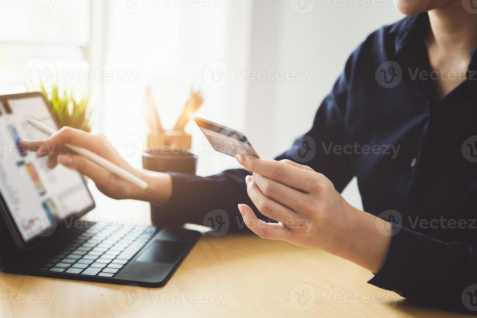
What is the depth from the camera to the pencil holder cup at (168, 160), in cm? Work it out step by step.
Edge pixels: (169, 131), (169, 226)
Physical span across the view ~ 20.6 cm
Apparent span = 226 - 131 = 95 px
Focal length ~ 400 px
Depth = focal length * physical span / apparent span = 400 * 20.6 / 95 = 86.7 cm
